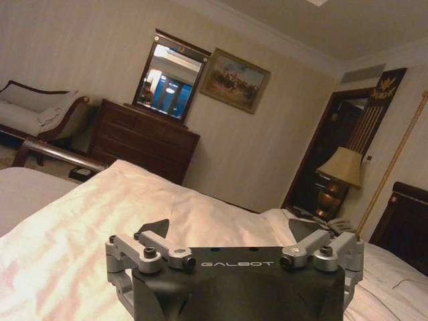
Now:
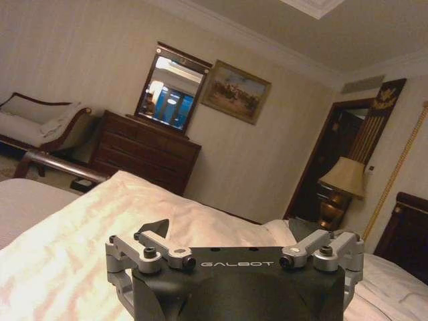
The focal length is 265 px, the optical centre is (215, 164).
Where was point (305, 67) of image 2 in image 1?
[305, 56]
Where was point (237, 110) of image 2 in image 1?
[236, 100]
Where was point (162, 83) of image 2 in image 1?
[160, 72]
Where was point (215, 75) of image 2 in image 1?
[213, 64]
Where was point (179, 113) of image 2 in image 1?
[178, 102]
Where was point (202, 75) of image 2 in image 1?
[200, 64]
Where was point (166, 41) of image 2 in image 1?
[165, 28]
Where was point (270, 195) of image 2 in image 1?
[268, 185]
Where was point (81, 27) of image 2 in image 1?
[78, 13]
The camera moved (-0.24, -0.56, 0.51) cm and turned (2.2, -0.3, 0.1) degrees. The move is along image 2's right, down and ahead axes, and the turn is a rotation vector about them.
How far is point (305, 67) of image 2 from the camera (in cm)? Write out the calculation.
Same point in image 1: (305, 56)
Lens distortion: small
Corrected for the turn = (305, 56) rotated by (-2.2, 0.3, -0.1) degrees = (305, 67)
Parallax in x = 305 - 305 = 0 px, too small to triangulate
Estimated depth ~ 351.8 cm
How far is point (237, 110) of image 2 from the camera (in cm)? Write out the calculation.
Same point in image 1: (236, 100)
Lens distortion: small
Corrected for the turn = (236, 100) rotated by (-2.2, 0.3, -0.1) degrees = (237, 111)
Parallax in y = 111 - 110 = 1 px, too small to triangulate
Estimated depth ~ 349.8 cm
